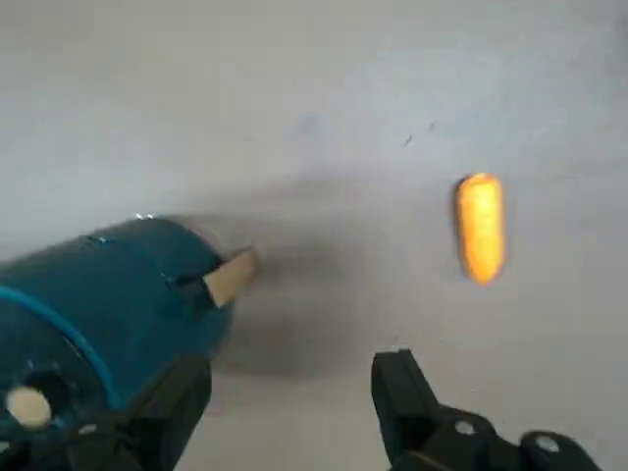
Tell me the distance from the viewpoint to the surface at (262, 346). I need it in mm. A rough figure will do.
551 millimeters

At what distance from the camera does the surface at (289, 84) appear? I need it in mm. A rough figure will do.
470 millimeters

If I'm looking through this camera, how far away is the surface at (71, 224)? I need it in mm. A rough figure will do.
538 millimeters

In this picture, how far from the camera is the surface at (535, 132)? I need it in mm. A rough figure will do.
455 millimeters

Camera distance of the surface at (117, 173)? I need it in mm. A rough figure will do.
515 millimeters

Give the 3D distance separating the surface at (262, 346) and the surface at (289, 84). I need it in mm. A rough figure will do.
360 millimeters

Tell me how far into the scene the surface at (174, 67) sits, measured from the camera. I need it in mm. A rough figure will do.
478 millimeters

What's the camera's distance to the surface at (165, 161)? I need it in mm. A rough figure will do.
505 millimeters

